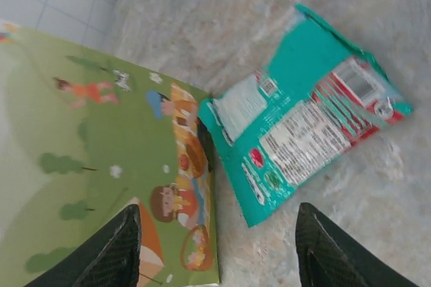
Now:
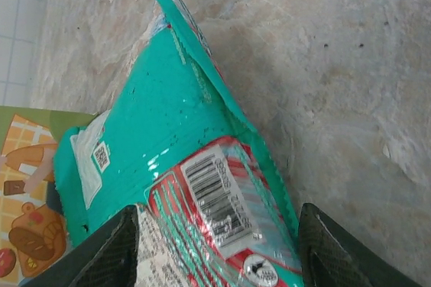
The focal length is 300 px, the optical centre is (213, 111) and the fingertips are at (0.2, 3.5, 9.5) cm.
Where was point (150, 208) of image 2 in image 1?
[313, 100]
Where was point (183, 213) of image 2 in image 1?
[338, 93]
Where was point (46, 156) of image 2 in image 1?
[192, 108]
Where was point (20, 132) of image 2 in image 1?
[177, 91]
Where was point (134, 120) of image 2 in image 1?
[295, 62]
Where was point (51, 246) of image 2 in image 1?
[200, 164]
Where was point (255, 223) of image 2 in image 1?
[379, 85]
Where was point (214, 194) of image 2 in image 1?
[355, 79]
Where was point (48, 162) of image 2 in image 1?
[195, 113]
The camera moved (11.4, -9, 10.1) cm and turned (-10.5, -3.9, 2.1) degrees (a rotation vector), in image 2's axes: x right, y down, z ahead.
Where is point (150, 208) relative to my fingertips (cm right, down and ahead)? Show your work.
In image 1: (313, 100)
Lens distortion: small
Without the rotation = (313, 100) rotated by (10.5, 3.9, -2.1) degrees = (338, 39)
Shift in x = 338 - 150 = 188 px
Pixels from centre = 338 - 213 = 125 px
Depth = (focal length * move right - pixels from centre * move ahead) / shift = (300 * 11.4 - 125 * 10.1) / 188 = (3420 - 1262.5) / 188 = 2157.5 / 188 = 11.5 cm
Right of the camera = (x - centre x) * depth / focal length = (150 - 213) * 11.5 / 300 = -2.4 cm
Down from the camera = (y - centre y) * depth / focal length = (208 - 111) * 11.5 / 300 = 3.7 cm
From the fingertips = (right, down, depth) - fingertips = (-2.4, 3.7, 11.5) - (0.2, 3.5, 9.5) = (-2.6, 0.2, 2.0) cm
Would closing now pinch that exact spot? no
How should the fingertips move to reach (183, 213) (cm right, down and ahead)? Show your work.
In image 1: (338, 93)
Lens distortion: small
Without the rotation = (338, 93) rotated by (10.5, 3.9, -2.1) degrees = (365, 30)
Shift in y = 30 - 213 = -183 px
Pixels from centre = 30 - 111 = -81 px
Depth = (focal length * move down - pixels from centre * move ahead) / shift = (300 * (-9) - (-81) * 10.1) / (-183) = (-2700 - (-818.1)) / (-183) = -1881.9 / (-183) = 10.3 cm
Right of the camera = (x - centre x) * depth / focal length = (183 - 213) * 10.3 / 300 = -1.0 cm
Down from the camera = (y - centre y) * depth / focal length = (213 - 111) * 10.3 / 300 = 3.5 cm
From the fingertips = (right, down, depth) - fingertips = (-1.0, 3.5, 10.3) - (0.2, 3.5, 9.5) = (-1.2, 0.0, 0.8) cm
Would closing now pinch that exact spot? maybe
